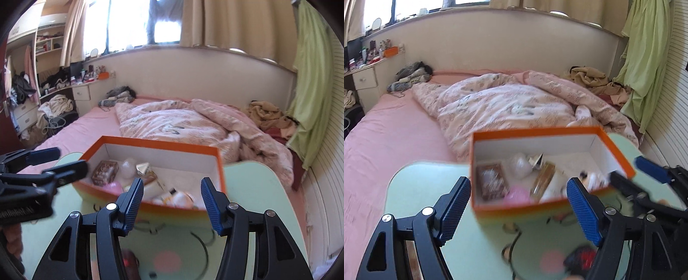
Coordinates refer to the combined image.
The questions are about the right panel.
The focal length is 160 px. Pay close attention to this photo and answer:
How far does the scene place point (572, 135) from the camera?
278mm

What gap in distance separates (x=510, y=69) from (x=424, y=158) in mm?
952

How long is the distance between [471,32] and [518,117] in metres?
1.008

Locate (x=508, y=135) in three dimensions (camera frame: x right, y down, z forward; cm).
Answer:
(-1.2, -0.7, 25.0)

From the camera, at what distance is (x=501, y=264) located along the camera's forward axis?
0.148 meters

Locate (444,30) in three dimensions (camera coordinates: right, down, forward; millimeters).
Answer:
(-580, -876, 928)

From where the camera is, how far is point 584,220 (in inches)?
3.01

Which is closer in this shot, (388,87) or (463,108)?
(463,108)

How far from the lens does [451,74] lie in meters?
1.156

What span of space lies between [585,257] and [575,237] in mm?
42

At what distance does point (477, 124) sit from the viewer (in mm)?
443

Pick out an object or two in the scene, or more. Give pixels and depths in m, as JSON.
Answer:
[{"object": "amber bottle", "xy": [543, 178], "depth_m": 0.240}, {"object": "pale green table", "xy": [422, 185], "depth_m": 0.222}, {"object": "orange box", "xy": [543, 131], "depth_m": 0.260}, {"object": "rumpled quilt", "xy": [508, 104], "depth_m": 0.439}]

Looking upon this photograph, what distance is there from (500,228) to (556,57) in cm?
122.1

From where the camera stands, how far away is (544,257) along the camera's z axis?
158mm

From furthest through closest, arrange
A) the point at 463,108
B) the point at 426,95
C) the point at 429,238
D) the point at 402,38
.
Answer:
the point at 402,38
the point at 426,95
the point at 463,108
the point at 429,238

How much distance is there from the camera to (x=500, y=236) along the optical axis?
7.07 inches

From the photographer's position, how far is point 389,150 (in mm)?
537

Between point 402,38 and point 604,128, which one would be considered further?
point 402,38
